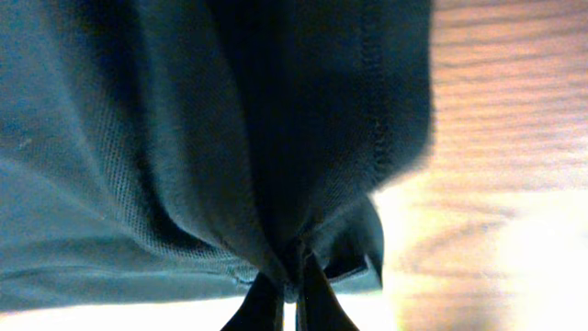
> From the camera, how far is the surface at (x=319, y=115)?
Approximately 4.1 in.
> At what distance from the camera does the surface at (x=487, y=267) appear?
Approximately 6.4 in.
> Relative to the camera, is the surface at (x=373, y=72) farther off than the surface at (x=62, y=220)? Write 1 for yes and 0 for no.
0
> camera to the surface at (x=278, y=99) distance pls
Approximately 4.0 in.
